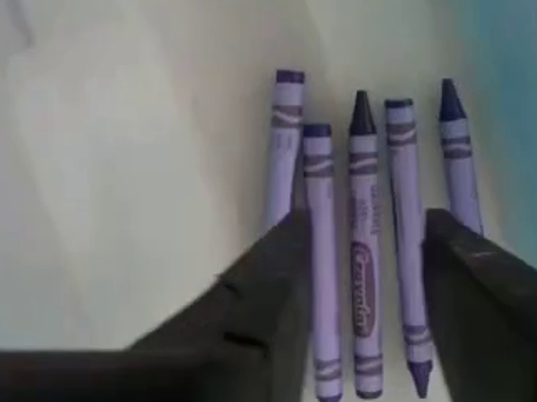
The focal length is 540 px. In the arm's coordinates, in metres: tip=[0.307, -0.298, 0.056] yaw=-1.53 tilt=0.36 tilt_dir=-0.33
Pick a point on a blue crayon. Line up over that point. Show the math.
Blue crayon: at (402, 132)
Where the gripper would land: (339, 206)
Error right in the image ≈ 0.018 m
Error up in the image ≈ 0.021 m
Image right, in the arm's axes = (cos(yaw), sin(yaw)) = (cos(-1.53), sin(-1.53)) = (0.041, -0.999)
Image up, in the arm's axes = (-sin(yaw), cos(yaw)) = (0.999, 0.041)
Move = error right * image right + error up * image up = 0.018 * (0.041, -0.999) + 0.021 * (0.999, 0.041) = (0.022, -0.017) m
New position = tip + move = (0.307, -0.298) + (0.022, -0.017) = (0.329, -0.315) m
Length of the move = sqrt(0.022^2 + (-0.017)^2) = 0.028 m
Lined up already (within 0.02 m)? 0.028 >= 0.02, so no
